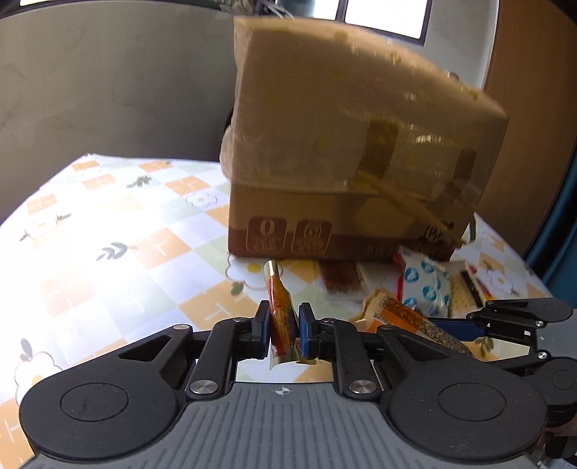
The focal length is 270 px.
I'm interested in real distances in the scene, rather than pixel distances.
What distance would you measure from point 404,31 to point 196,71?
1066mm

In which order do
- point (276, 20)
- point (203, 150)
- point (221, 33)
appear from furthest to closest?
1. point (203, 150)
2. point (221, 33)
3. point (276, 20)

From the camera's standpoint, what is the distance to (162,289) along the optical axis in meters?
0.22

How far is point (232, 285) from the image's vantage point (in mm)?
237

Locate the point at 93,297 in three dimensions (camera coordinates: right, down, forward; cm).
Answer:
(-16.7, 4.7, 19.1)

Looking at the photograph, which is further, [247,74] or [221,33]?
[221,33]

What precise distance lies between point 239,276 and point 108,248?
146 millimetres

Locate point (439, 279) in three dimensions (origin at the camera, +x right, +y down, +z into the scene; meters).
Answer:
(0.157, 0.035, 0.238)

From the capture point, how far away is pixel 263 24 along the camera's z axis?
14.4 centimetres

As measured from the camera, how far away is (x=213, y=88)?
119.3cm

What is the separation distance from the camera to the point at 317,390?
0.188 ft

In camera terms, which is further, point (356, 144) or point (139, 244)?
point (139, 244)

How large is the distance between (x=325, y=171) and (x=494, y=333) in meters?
0.20

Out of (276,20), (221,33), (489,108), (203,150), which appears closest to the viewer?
(276,20)

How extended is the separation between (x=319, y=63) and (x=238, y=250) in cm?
17.9

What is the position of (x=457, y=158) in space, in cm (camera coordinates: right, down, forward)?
(17.4, -8.5, 22.0)

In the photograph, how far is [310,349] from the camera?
0.331ft

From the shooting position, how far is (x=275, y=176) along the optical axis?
8.42 inches

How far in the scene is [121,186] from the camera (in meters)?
0.35

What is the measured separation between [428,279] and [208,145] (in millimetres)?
1385

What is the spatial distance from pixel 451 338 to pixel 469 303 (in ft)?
0.34

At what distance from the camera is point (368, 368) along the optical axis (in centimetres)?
6.6

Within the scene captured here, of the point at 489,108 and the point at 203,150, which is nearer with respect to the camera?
the point at 489,108
